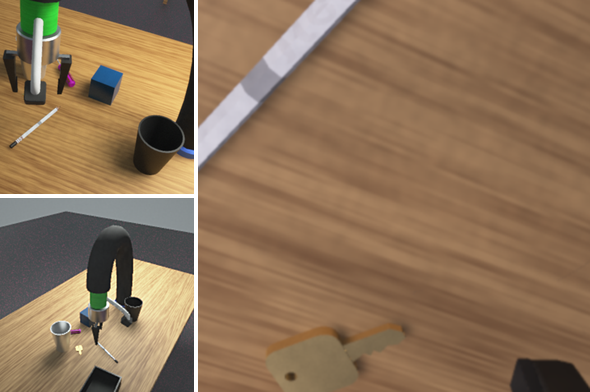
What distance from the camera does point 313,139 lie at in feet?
0.563

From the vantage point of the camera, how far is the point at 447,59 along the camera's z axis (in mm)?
166

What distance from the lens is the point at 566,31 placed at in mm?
167

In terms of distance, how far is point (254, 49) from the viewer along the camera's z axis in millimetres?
156

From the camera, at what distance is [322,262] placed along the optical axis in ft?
0.636

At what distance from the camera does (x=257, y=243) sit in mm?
187

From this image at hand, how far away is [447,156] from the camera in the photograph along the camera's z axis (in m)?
0.181

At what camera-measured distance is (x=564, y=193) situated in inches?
7.62
